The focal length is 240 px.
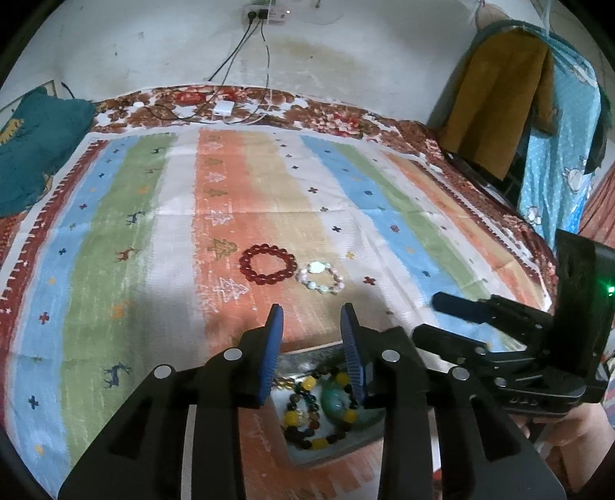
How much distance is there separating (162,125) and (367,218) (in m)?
0.673

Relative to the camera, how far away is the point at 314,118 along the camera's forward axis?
0.838 meters

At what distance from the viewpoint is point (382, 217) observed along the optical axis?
47.6 centimetres

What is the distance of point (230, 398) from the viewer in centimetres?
5.7

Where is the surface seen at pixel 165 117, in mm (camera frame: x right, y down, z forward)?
(-492, -457, 583)

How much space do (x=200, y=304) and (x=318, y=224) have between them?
0.237 meters

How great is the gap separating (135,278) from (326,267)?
0.258 meters

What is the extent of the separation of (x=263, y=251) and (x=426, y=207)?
49.7cm

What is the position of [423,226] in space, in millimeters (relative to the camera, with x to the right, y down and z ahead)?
(262, -64, 511)

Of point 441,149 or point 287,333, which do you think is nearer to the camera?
point 287,333

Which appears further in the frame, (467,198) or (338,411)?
(467,198)

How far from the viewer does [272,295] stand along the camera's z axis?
28.0 cm

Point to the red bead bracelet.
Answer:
(268,264)

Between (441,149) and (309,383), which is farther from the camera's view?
(441,149)

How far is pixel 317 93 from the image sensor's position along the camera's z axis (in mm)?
926

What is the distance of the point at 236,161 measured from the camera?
0.487m

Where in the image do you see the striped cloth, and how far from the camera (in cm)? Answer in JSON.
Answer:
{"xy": [127, 215], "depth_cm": 29.0}

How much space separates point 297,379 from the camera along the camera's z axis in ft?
0.673

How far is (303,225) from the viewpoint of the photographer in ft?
1.275

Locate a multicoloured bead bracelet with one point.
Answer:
(307, 415)
